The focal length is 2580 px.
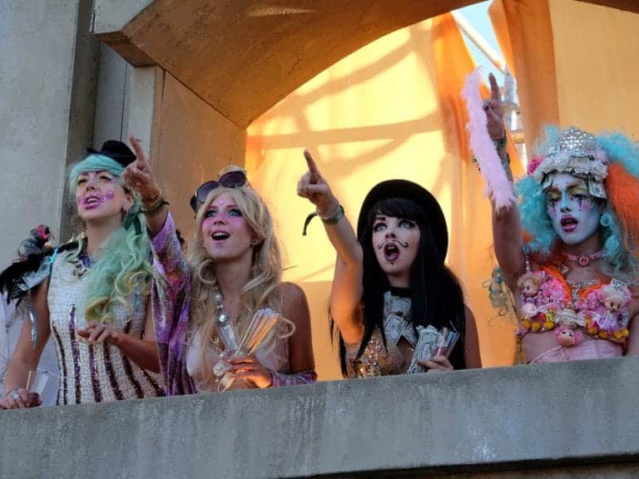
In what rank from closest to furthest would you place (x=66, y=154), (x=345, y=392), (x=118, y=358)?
(x=345, y=392) < (x=118, y=358) < (x=66, y=154)

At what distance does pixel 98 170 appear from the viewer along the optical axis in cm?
937

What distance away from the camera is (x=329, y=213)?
817 cm

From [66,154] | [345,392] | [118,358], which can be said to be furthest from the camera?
[66,154]

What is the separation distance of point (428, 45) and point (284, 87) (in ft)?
4.10

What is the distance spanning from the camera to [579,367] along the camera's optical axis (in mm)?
6495

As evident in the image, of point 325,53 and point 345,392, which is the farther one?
point 325,53

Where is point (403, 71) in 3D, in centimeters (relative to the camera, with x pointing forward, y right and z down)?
(1236, 41, -80)

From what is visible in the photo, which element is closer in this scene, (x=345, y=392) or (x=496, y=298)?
(x=345, y=392)

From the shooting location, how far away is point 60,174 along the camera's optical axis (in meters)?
10.8

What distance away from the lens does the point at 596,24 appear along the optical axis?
11506 millimetres

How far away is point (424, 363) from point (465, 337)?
3.62 feet

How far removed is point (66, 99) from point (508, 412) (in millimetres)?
4824

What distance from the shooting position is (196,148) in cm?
1075

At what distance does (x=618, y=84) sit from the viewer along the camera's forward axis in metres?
11.3

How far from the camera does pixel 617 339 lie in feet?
27.2

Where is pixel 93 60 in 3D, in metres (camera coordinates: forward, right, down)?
(11.29, -0.99, -0.79)

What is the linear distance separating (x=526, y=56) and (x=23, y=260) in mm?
3104

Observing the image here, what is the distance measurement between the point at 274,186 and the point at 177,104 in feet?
5.44

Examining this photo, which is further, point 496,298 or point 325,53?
point 325,53

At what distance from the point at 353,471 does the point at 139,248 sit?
8.06 ft

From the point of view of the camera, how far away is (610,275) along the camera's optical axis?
857 cm

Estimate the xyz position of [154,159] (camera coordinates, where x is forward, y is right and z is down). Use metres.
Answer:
(10.30, -0.66, -0.32)
